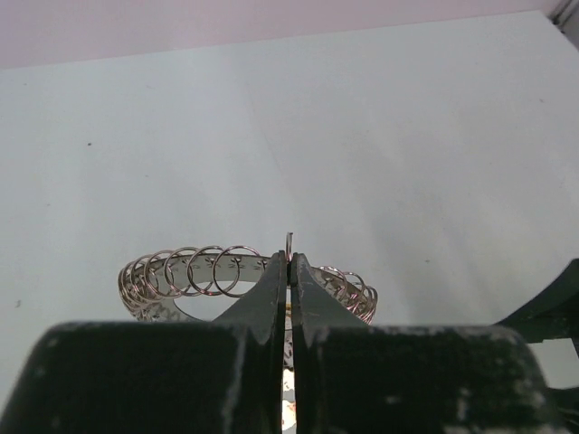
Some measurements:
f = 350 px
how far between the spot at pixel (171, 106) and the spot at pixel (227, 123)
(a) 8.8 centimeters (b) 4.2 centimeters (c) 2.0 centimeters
a

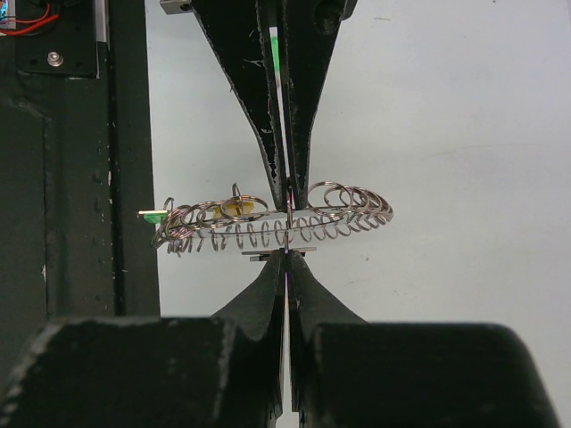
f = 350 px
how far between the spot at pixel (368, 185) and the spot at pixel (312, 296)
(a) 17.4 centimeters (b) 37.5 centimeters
b

